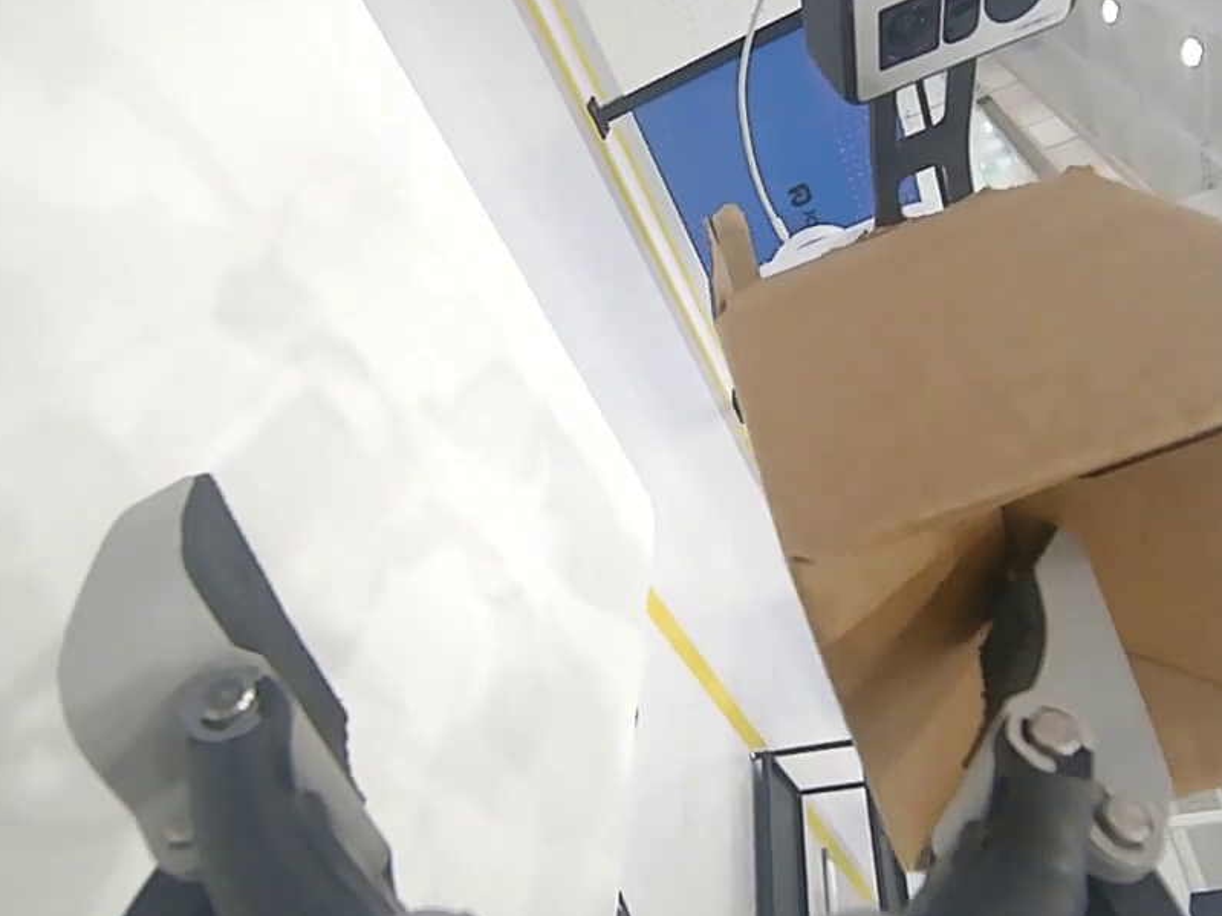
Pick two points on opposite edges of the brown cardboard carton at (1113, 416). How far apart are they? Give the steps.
Physical size ≈ 10.9 cm
Edge pixels: (1055, 180), (1204, 786)
Apparent size = √((1204 - 1055)² + (786 - 180)²) = 624 px
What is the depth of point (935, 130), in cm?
23.0
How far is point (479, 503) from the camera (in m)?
0.423
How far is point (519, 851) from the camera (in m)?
0.375
